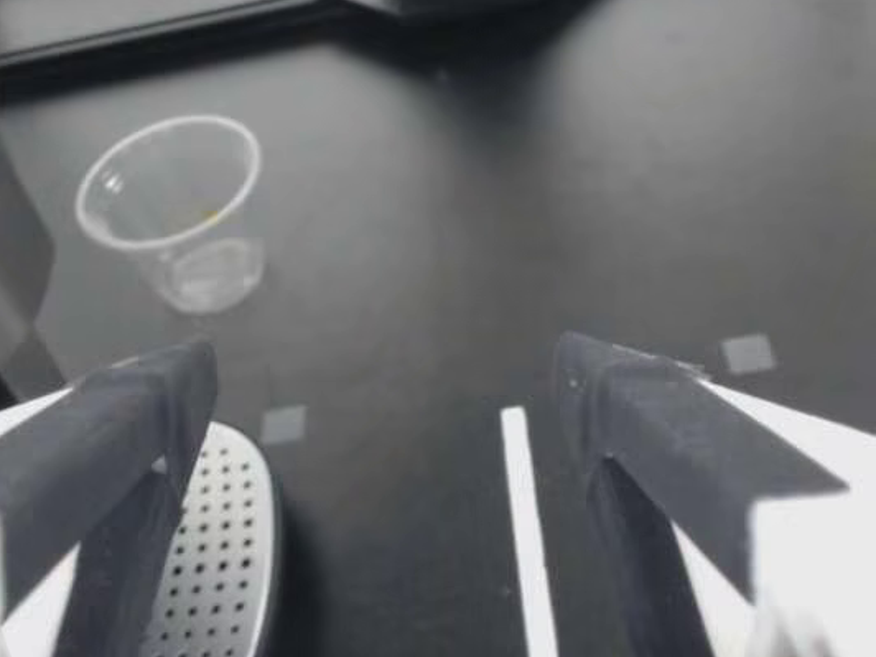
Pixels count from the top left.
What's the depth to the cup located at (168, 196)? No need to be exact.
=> 21 inches
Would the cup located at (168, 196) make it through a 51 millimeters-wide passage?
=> no
